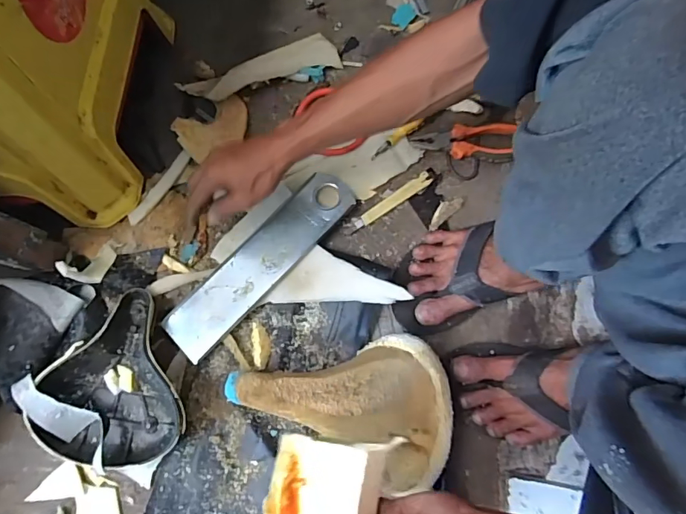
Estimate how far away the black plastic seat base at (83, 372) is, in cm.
55.7
